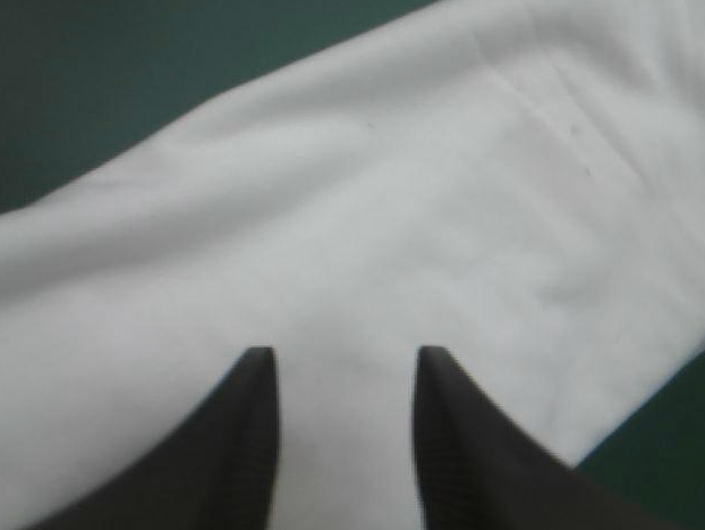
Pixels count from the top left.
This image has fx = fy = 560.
Question: Of pixel <56, 421> and the T-shirt at pixel <384, 199>, which lies nearer to the camera? Answer in JSON.
Answer: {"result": "pixel <56, 421>"}

Question: Which of pixel <117, 461> and pixel <336, 193> is at the greater distance from the camera? Answer in JSON.
Answer: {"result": "pixel <336, 193>"}

Question: Camera-to-pixel <404, 177> range in inches? No need to be exact. Answer in JSON.
Answer: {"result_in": 7}

Question: Looking at this photo, is pixel <214, 201> farther from the camera than pixel <235, 471>? Answer in JSON.
Answer: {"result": true}

Question: At what distance from the camera does pixel <205, 69> appear in inches? No need to be exact. Answer in JSON.
Answer: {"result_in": 7}

Question: Could you work out the distance between pixel <205, 69> and the T-shirt at pixel <384, 199> in inches? No need to be exact. Answer in JSON.
Answer: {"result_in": 3}

